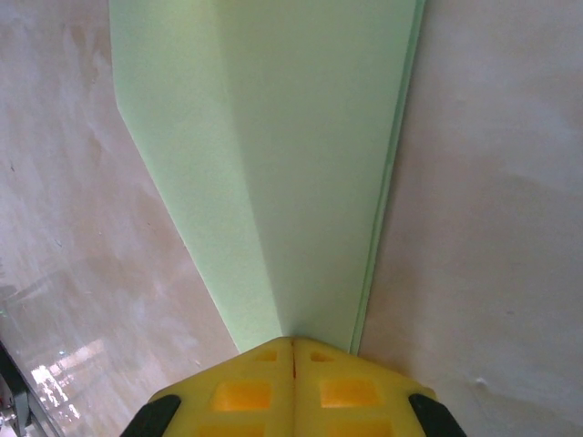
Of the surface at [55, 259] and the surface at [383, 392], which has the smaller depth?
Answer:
The surface at [383, 392].
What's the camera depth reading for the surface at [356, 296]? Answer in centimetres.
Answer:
7.9 cm.
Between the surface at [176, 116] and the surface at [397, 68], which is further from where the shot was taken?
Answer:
The surface at [176, 116].
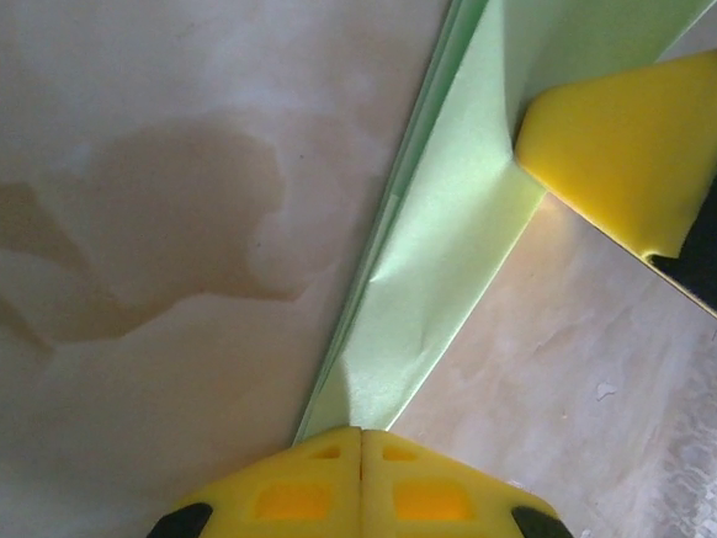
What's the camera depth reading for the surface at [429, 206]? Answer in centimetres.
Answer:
9.1 cm.
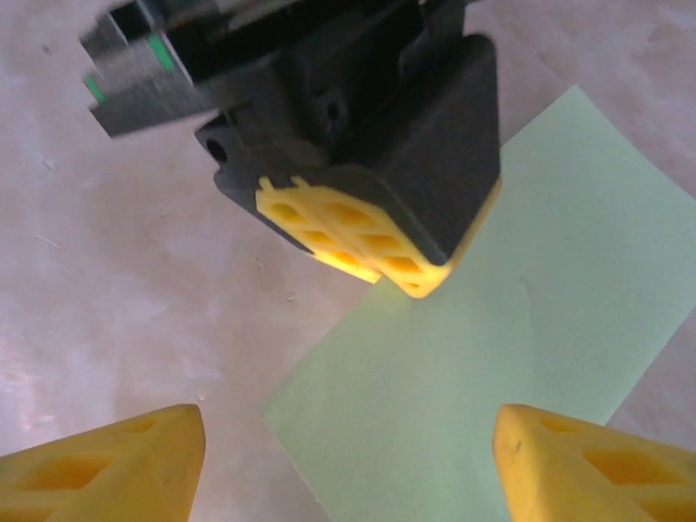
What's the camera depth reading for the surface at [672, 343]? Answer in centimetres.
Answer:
16.5 cm.
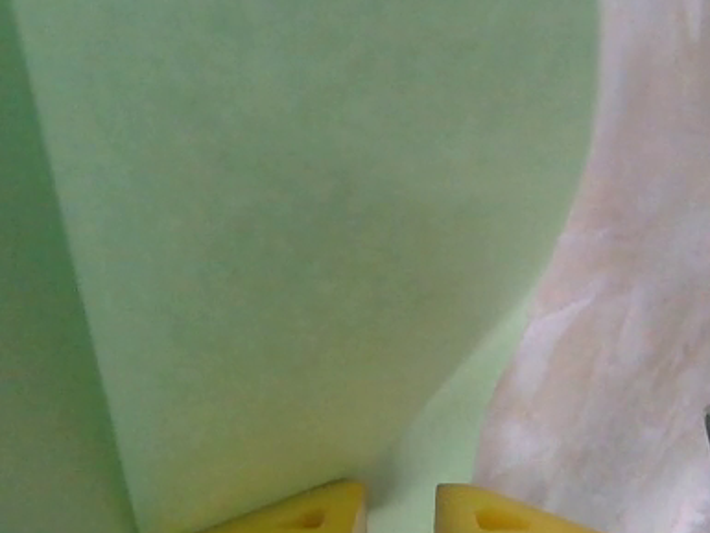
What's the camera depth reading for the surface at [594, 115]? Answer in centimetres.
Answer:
10.7 cm.
